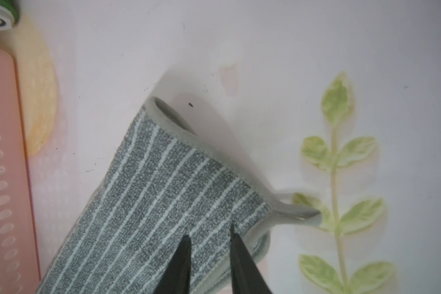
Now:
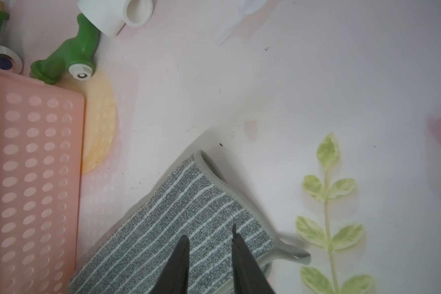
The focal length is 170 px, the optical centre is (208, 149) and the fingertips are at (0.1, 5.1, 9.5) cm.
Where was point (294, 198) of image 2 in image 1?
[292, 168]
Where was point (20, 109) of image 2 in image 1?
out of view
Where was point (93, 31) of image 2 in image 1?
out of view
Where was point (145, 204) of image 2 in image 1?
[101, 185]
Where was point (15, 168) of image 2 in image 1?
out of view
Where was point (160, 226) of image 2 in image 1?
[122, 209]
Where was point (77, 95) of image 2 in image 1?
[0, 53]
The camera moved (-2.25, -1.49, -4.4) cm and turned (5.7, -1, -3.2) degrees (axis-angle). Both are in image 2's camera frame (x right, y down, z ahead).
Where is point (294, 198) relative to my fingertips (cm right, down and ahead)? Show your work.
Match in image 1: (292, 168)
Lens distortion: small
Without the rotation = (292, 168) rotated by (-5.7, 1, 3.2) degrees = (296, 191)
Shift in y = 191 - 198 = -7 px, too small to triangulate
Depth by eye ~ 15.9 cm
Right of the camera ~ 8.0 cm
Down from the camera ~ 4.3 cm
From the fingertips = (right, down, depth) - fingertips = (8.0, 4.3, 15.9) - (0.1, 5.1, 9.5) = (7.9, -0.8, 6.4) cm
If I closed now, would that point be between the fingertips? no
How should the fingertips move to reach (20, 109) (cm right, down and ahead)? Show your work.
Match in image 1: out of view, so can't triangulate
Depth by eye ~ 15.9 cm
Right of the camera ~ -17.7 cm
Down from the camera ~ -3.4 cm
From the fingertips = (right, down, depth) - fingertips = (-17.7, -3.4, 15.9) - (0.1, 5.1, 9.5) = (-17.8, -8.5, 6.4) cm
If I closed now, would that point be between the fingertips? no
